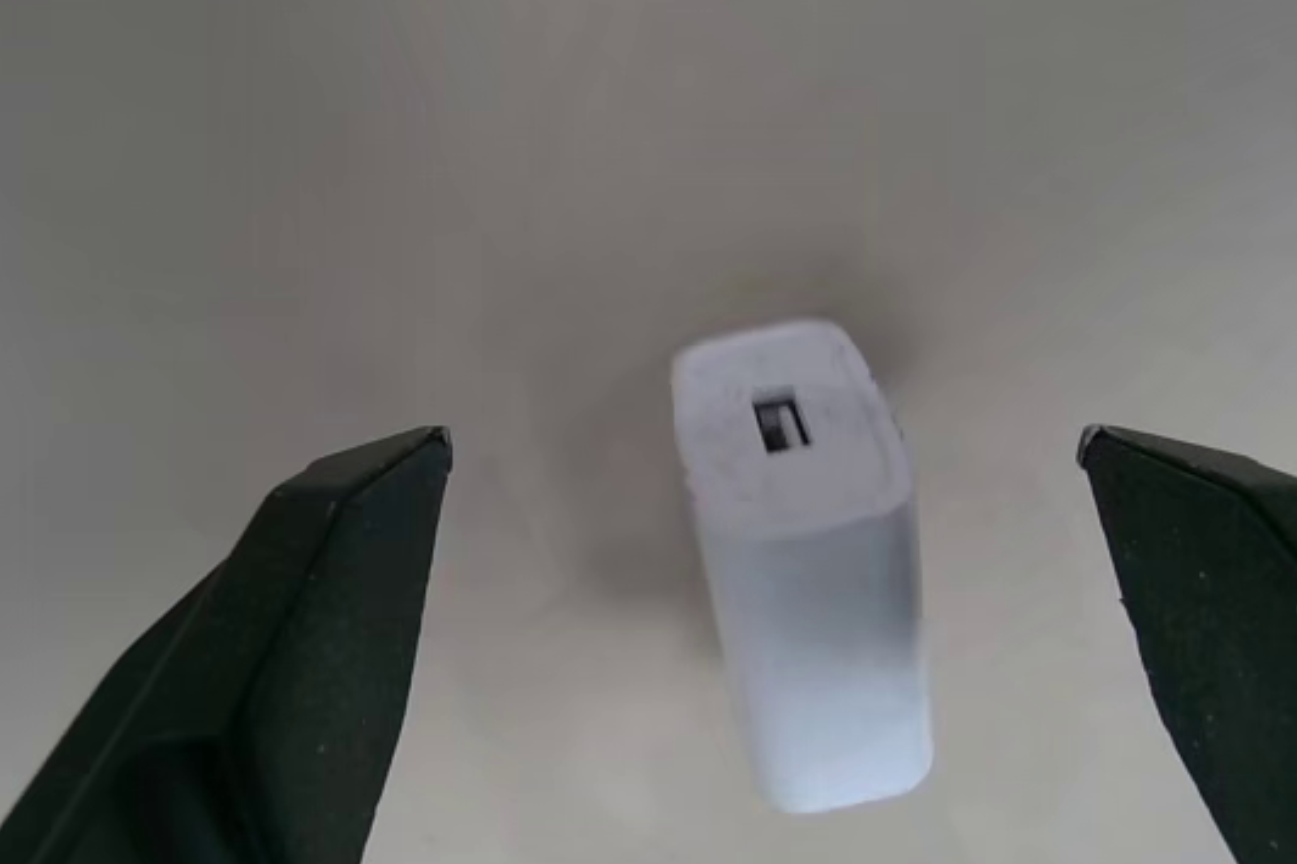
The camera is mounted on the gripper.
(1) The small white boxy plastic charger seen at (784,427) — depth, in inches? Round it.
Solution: 4 in
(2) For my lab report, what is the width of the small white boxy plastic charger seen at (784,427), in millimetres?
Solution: 21 mm
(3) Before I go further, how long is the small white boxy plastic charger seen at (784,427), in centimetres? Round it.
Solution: 6 cm
